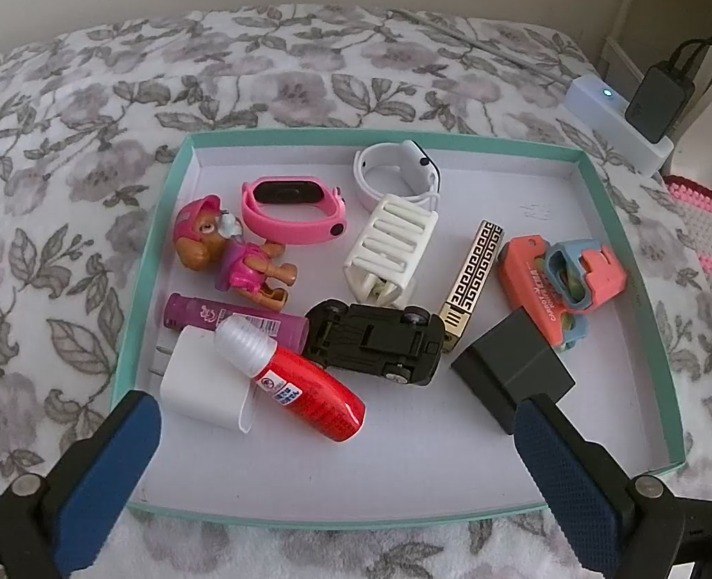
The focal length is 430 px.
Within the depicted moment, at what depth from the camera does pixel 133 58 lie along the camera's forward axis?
1.212 feet

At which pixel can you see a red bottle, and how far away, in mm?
(309, 381), 177 mm

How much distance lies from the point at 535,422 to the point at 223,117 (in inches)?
12.57

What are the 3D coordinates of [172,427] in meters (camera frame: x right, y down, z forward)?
(-0.093, 0.072, 0.196)

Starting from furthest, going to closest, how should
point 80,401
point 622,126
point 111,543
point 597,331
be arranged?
point 622,126 > point 597,331 > point 80,401 > point 111,543

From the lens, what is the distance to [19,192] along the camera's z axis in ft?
0.891

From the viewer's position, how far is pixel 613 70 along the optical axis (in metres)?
0.483

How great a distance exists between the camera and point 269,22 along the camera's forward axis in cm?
40.6

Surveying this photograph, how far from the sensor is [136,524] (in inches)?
6.70

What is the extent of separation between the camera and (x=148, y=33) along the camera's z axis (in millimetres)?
398

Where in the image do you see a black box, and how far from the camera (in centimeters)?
(514, 371), 19.3 centimeters

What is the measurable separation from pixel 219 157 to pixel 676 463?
1.150 feet

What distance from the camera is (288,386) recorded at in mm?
175

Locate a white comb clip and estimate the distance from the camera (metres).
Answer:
(392,249), 0.199 metres

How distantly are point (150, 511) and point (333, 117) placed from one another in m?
0.297

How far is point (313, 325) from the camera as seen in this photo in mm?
214

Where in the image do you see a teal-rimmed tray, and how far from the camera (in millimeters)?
[635,288], 230 millimeters

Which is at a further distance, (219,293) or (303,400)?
(219,293)

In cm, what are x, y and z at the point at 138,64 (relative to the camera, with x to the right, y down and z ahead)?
(-22.7, -23.6, 36.1)

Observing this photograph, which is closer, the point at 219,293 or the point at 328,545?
the point at 328,545

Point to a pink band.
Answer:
(295, 211)

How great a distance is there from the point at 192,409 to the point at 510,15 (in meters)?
0.592

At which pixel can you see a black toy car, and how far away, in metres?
(375, 340), 0.195 metres
